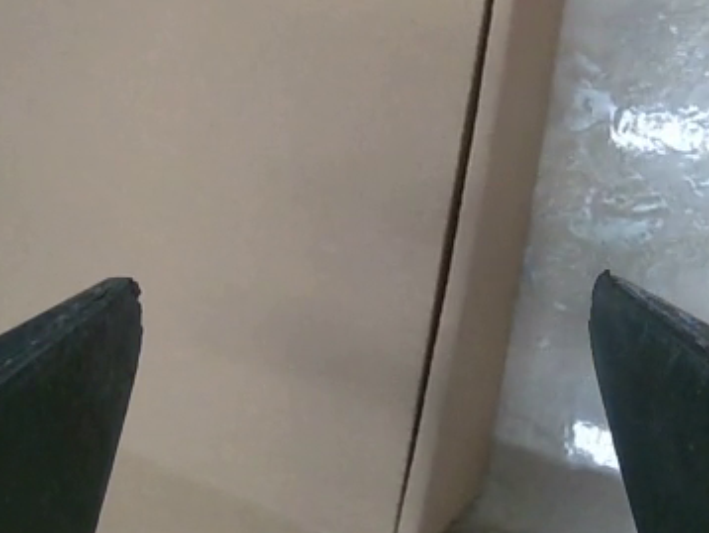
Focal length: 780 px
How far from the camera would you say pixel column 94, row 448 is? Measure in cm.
13 cm or so.
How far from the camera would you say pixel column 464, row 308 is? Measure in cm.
20 cm or so.
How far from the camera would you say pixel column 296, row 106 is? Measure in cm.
21 cm or so.
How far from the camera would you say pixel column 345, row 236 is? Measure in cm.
20 cm or so.
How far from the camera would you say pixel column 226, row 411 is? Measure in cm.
22 cm or so.
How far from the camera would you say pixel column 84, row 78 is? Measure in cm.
24 cm or so.
